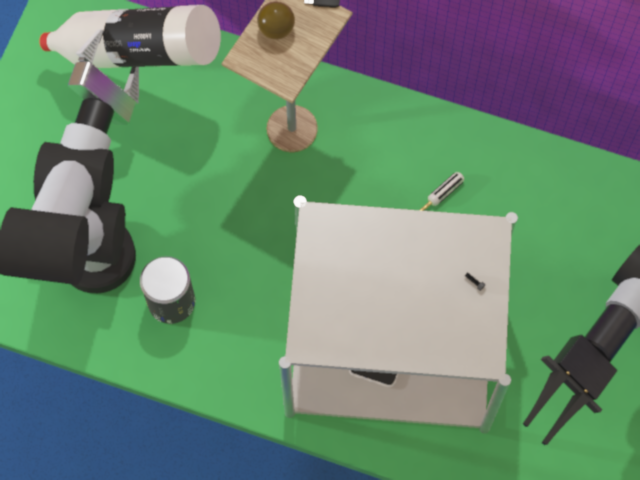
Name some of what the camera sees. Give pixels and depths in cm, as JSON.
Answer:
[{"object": "ball", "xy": [276, 20], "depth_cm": 209.6}, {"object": "screwdriver", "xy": [444, 190], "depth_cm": 237.8}]

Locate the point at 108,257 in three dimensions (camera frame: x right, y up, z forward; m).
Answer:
(-0.310, -0.026, 2.217)

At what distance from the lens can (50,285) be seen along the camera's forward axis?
7.699 feet

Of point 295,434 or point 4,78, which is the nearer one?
point 295,434

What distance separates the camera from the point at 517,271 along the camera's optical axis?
235.1 centimetres

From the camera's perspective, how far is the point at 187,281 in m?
2.233

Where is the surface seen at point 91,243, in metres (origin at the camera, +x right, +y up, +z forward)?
(-0.322, -0.005, 2.127)

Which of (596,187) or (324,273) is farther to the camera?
(596,187)

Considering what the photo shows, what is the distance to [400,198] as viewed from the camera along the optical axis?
2.395m

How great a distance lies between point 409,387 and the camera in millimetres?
2275

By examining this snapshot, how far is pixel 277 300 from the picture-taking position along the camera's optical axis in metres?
2.336

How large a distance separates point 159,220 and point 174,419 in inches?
29.59

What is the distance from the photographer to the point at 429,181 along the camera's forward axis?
2.405 m

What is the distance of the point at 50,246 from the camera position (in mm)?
1946

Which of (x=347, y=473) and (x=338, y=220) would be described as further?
(x=347, y=473)

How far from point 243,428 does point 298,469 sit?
0.740m

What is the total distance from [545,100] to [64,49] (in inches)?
34.86

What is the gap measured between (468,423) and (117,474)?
97.9 centimetres
